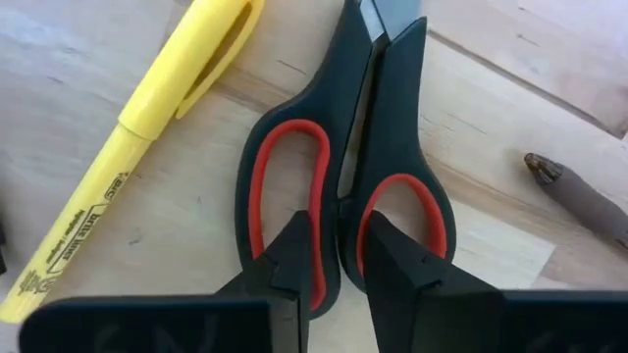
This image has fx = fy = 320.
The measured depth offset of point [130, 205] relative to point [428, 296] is 30 millimeters.
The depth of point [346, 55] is 84 millimeters.
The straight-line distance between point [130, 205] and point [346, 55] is 72 millimeters.
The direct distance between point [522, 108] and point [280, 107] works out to 69 millimeters.
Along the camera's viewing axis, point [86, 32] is 79 millimeters out.
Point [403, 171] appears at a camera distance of 90 millimeters.
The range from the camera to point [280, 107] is 87 millimeters.
